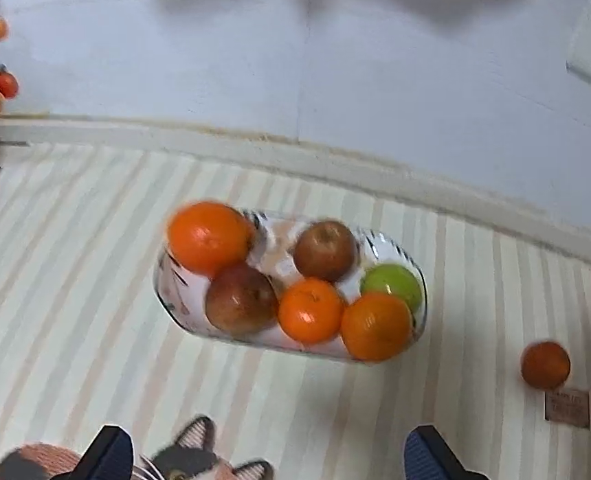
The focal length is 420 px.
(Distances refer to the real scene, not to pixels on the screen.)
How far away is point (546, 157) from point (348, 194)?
0.251 meters

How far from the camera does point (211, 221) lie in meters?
0.373

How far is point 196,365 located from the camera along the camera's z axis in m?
0.366

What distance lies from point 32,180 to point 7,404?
32.0 cm

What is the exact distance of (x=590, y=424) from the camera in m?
0.359

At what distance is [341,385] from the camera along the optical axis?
0.368 metres

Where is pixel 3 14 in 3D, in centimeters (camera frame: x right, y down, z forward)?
(-35.5, -31.2, 38.6)

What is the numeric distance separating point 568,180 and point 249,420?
457 millimetres

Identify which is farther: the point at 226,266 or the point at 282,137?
the point at 282,137

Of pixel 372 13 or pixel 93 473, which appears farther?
pixel 372 13

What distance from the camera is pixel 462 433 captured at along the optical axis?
1.138 ft

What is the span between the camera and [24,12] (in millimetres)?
385

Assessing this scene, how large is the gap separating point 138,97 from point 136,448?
41.0 cm

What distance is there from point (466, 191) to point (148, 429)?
44.4cm

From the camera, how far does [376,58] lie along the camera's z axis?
0.398m

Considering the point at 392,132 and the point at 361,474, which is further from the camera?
the point at 392,132

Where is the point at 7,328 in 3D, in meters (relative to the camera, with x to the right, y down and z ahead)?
(-0.307, 0.083, 0.366)

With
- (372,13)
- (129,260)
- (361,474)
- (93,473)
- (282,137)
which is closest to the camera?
(93,473)

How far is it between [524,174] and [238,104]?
34.8 cm

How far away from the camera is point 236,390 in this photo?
0.355 metres

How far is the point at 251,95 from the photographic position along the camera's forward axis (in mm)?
466

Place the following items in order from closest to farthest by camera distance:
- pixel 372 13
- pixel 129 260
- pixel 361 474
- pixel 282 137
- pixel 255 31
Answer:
pixel 361 474
pixel 372 13
pixel 255 31
pixel 129 260
pixel 282 137

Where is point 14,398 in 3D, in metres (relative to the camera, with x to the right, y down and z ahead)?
(-0.274, 0.144, 0.321)
